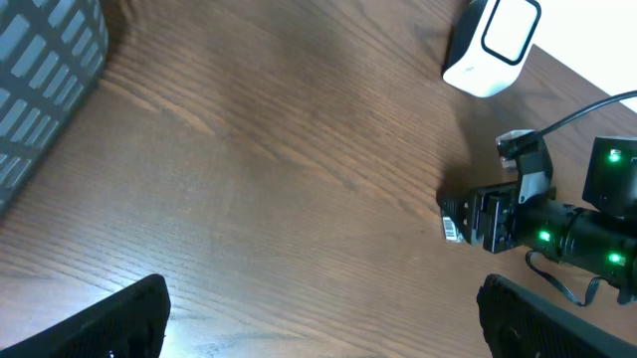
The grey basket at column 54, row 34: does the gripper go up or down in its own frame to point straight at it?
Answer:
For pointing at the grey basket at column 54, row 34, the required vertical shift in gripper coordinates is up.
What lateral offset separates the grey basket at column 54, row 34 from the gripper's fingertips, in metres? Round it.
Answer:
Measured left/right from the fingertips, the grey basket at column 54, row 34 sits 0.17 m to the left.
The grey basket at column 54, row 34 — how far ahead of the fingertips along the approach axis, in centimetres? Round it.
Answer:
The forward offset of the grey basket at column 54, row 34 from the gripper's fingertips along the gripper's axis is 15 cm.
